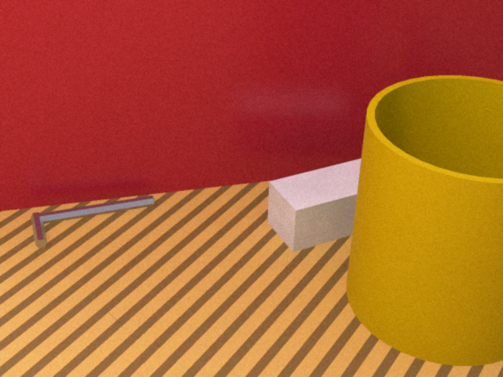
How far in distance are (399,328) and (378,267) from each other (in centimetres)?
2.6

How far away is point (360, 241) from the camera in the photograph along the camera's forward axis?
0.309 meters

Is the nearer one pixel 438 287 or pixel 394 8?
pixel 438 287

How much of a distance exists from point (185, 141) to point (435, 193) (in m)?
0.154

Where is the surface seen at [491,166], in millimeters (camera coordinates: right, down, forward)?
(104, -10, 338)

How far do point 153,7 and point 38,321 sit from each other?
5.62 inches

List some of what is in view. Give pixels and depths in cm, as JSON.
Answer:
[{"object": "block", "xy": [314, 205], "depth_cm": 35.0}, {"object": "hex key", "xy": [82, 213], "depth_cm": 37.6}]

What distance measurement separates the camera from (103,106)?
0.363m

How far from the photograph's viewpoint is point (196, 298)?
1.088 ft

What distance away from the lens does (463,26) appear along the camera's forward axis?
1.265 ft

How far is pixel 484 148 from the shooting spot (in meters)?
0.335

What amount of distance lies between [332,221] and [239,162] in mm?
64

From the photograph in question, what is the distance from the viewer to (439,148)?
0.340 metres

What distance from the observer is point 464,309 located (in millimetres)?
287

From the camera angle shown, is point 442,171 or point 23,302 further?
point 23,302

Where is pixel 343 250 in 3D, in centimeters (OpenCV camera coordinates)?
(4.3, 2.9, 36.1)

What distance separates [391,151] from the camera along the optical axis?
27.3 cm

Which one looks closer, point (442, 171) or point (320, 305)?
point (442, 171)
